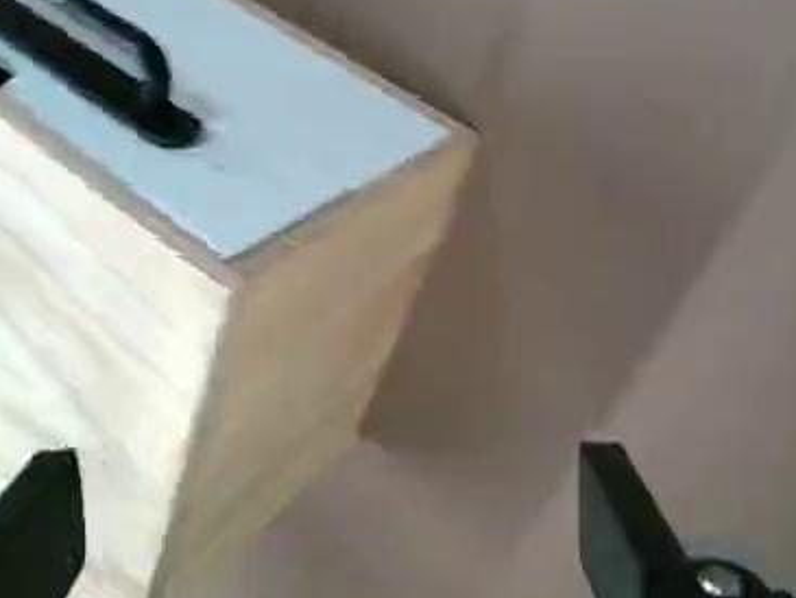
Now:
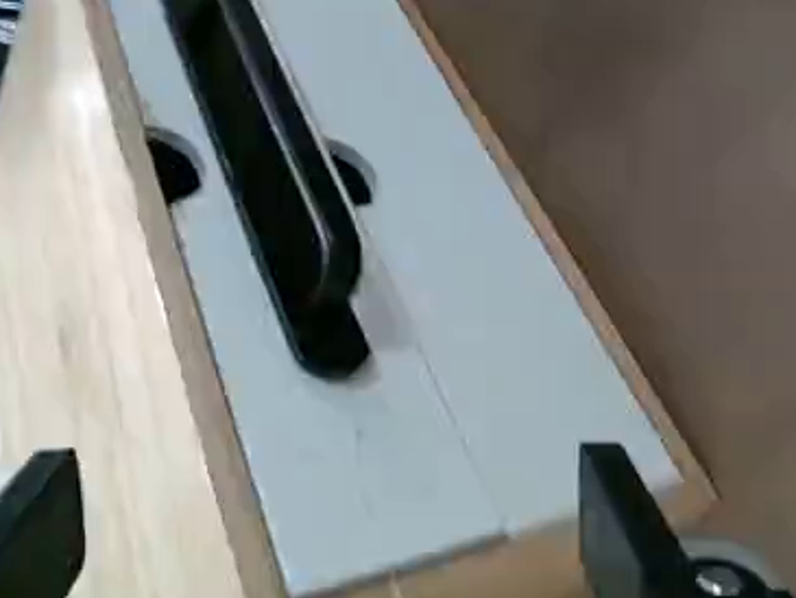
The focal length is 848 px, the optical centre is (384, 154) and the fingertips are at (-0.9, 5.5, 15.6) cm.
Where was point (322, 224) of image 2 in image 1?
[127, 54]
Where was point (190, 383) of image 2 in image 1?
[89, 179]
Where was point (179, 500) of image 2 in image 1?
[115, 258]
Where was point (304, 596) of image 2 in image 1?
[232, 257]
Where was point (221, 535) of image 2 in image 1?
[160, 247]
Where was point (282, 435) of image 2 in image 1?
[170, 185]
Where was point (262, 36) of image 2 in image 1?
out of view
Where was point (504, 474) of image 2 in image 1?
[332, 161]
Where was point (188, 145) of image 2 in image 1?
out of view
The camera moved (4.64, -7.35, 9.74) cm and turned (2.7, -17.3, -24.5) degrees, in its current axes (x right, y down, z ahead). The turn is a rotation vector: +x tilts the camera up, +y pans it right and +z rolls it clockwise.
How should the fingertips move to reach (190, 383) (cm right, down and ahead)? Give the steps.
Match in image 1: (89, 179)
Lens distortion: small
With the camera's turn undone = (89, 179) rotated by (-2.7, 17.3, 24.5) degrees = (356, 150)
Shift in y = 150 - 383 = -233 px
Pixels from centre = 150 - 154 = -4 px
Depth = (focal length * move down - pixels from centre * move ahead) / shift = (848 * (-7.35) - (-4) * 9.74) / (-233) = (-6232.8 - (-38.96)) / (-233) = -6193.84 / (-233) = 26.6 cm
Right of the camera = (x - centre x) * depth / focal length = (190 - 384) * 26.6 / 848 = -6.1 cm
Down from the camera = (y - centre y) * depth / focal length = (383 - 154) * 26.6 / 848 = 7.2 cm
Offset = (right, down, depth) - fingertips = (-6.1, 7.2, 26.6) - (-0.9, 5.5, 15.6) = (-5.2, 1.7, 11.0) cm
Would closing now pinch that exact spot? no
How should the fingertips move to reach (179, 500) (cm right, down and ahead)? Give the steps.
Match in image 1: (115, 258)
Lens distortion: small
With the camera's turn undone = (115, 258) rotated by (-2.7, 17.3, 24.5) degrees = (346, 228)
Shift in y = 228 - 500 = -272 px
Pixels from centre = 228 - 154 = 74 px
Depth = (focal length * move down - pixels from centre * move ahead) / shift = (848 * (-7.35) - 74 * 9.74) / (-272) = (-6232.8 - 720.76) / (-272) = -6953.56 / (-272) = 25.6 cm
Right of the camera: about -6.2 cm
Down from the camera: about 10.6 cm
Offset = (right, down, depth) - fingertips = (-6.2, 10.6, 25.6) - (-0.9, 5.5, 15.6) = (-5.3, 5.1, 10.0) cm
Would closing now pinch that exact spot? no
